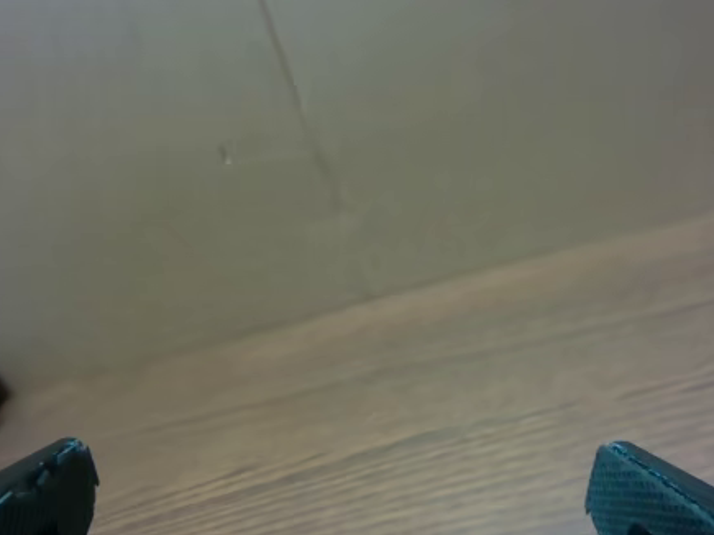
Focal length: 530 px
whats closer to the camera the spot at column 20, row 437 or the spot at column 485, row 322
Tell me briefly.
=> I'd say the spot at column 485, row 322.
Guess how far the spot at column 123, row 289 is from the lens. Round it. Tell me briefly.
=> Somewhere near 68 centimeters.
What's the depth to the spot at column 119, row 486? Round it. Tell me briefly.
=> It's about 48 centimeters away.
